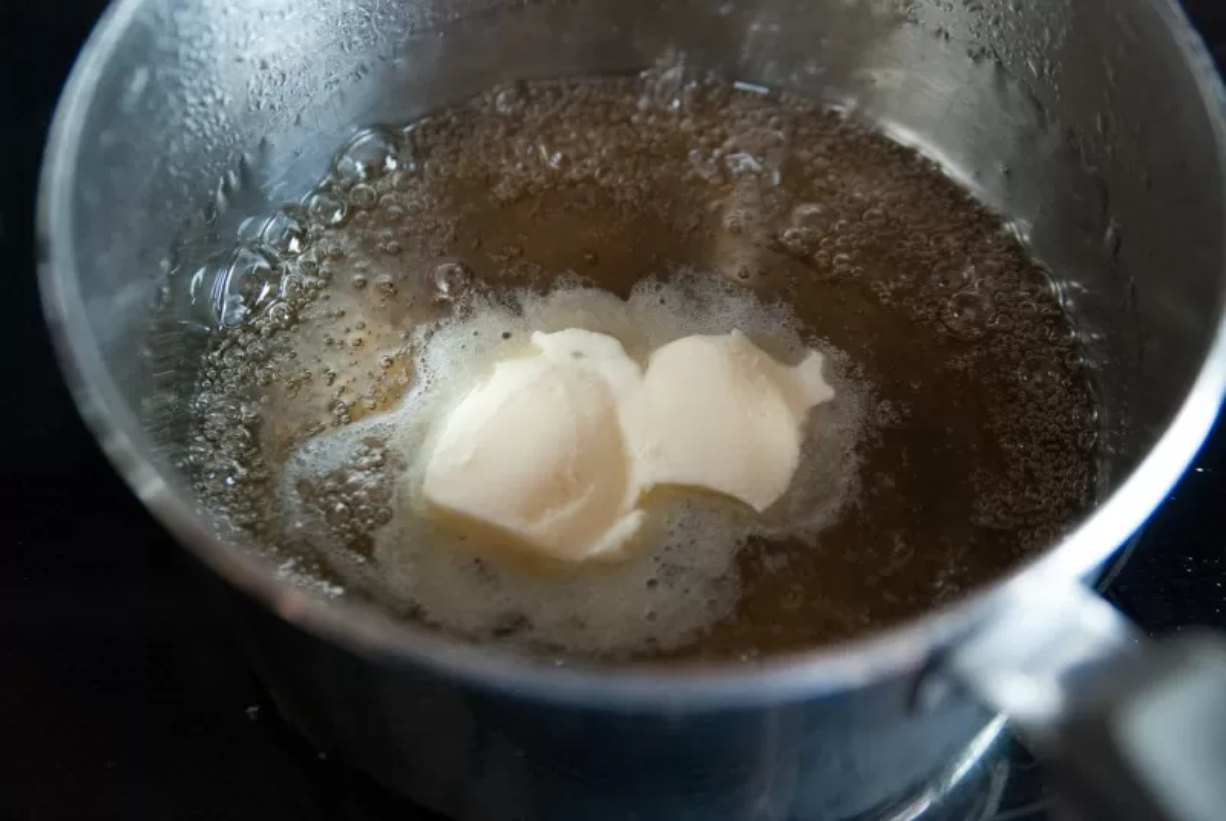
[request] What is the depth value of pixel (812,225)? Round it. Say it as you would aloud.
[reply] Thirty-three centimetres.
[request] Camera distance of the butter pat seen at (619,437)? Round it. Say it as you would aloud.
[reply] Twenty-eight centimetres.
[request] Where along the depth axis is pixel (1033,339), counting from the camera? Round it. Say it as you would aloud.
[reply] Thirty-one centimetres.
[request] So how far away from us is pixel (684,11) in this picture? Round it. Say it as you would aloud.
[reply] Thirty-four centimetres.
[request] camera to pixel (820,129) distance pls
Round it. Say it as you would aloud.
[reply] Thirty-five centimetres.
